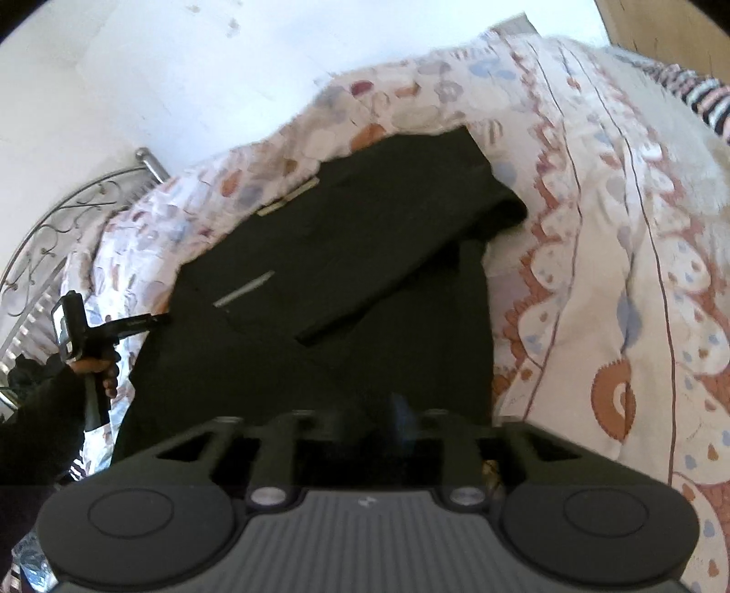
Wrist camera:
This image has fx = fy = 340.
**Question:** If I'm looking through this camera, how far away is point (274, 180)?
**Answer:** It's about 55.9 cm away.

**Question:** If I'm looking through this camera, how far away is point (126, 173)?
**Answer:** It's about 142.3 cm away.

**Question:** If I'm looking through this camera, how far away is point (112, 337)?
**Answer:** It's about 36.2 cm away.

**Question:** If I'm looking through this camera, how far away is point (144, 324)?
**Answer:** It's about 40.5 cm away.

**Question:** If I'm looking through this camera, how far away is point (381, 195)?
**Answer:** It's about 35.0 cm away.

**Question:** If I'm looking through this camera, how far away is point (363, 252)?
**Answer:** It's about 30.6 cm away.

